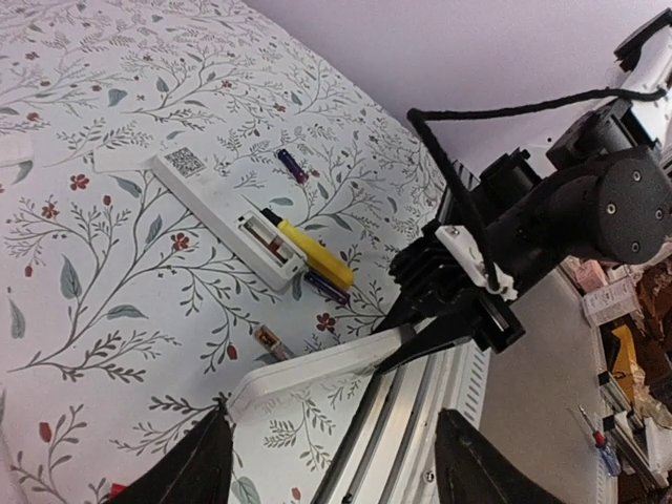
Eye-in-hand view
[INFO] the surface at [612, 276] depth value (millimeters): 1019
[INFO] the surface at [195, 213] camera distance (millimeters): 268
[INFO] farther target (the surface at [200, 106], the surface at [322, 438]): surface at [200, 106]
